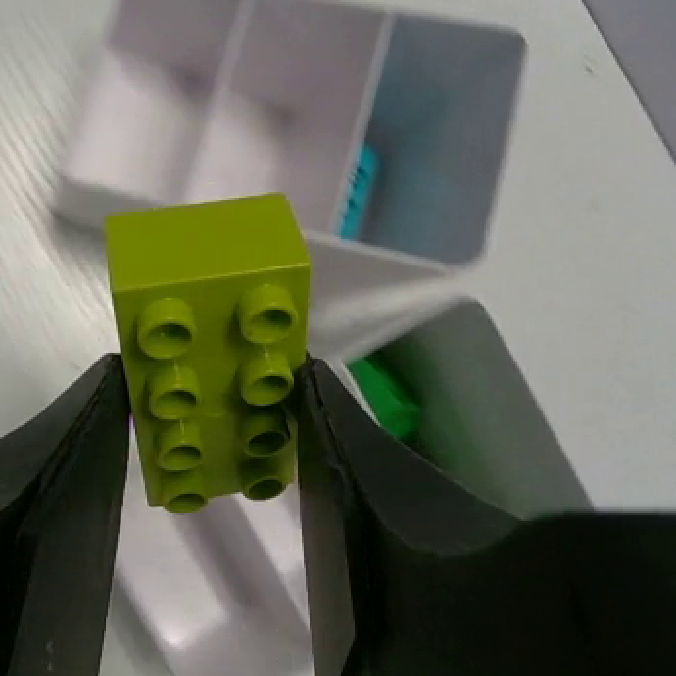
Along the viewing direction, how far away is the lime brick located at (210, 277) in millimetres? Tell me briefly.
Maybe 118 millimetres.
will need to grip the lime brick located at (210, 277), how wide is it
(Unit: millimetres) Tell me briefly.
Just about 30 millimetres.
